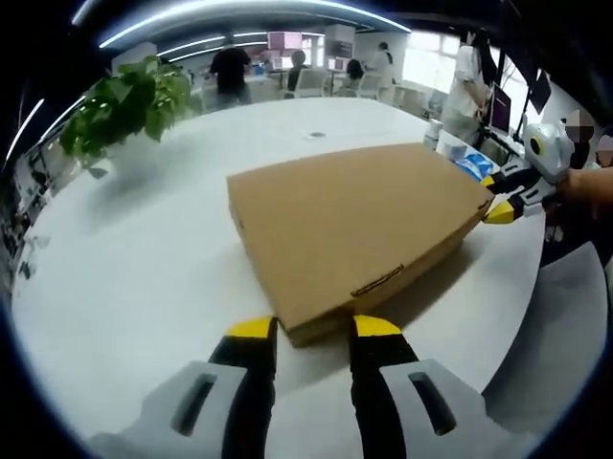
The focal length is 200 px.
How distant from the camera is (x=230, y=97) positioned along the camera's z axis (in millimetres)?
2084

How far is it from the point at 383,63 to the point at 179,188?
3651 millimetres

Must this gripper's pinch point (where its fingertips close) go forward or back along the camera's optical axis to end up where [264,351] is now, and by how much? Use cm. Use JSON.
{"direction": "back", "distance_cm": 4.9}

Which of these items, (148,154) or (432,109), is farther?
(432,109)

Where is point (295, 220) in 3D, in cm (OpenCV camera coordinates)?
(-1.2, -0.5, 13.7)

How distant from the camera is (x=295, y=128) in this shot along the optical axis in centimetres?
54.1

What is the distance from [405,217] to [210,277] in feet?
0.68

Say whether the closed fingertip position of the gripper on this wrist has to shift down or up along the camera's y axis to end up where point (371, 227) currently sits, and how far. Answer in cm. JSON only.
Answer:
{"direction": "up", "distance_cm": 5.1}

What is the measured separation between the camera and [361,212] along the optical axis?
14.6cm

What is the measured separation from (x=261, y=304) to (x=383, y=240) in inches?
5.21

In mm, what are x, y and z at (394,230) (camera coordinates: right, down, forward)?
(57, 2, 135)

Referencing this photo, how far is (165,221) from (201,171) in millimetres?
149

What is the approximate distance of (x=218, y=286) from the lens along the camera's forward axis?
0.20m

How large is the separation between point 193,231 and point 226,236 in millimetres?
55

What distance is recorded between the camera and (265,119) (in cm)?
61.8

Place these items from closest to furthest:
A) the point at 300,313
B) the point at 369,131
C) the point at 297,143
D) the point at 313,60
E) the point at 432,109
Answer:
the point at 300,313
the point at 297,143
the point at 369,131
the point at 313,60
the point at 432,109

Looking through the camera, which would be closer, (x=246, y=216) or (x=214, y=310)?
(x=246, y=216)

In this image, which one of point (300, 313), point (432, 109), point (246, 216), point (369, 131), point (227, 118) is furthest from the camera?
point (432, 109)

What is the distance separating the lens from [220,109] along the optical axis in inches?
84.66

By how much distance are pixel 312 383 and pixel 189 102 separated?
0.60 meters

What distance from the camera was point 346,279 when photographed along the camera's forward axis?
0.11m

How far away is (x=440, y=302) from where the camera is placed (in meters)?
0.19

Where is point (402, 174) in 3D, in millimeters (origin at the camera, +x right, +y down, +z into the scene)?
(92, -55, 190)

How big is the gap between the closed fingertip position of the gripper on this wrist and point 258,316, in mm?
82

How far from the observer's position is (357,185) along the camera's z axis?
170mm

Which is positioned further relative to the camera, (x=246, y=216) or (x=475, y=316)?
(x=475, y=316)

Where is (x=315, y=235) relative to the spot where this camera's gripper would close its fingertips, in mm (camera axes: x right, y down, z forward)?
(4, -45, 4)
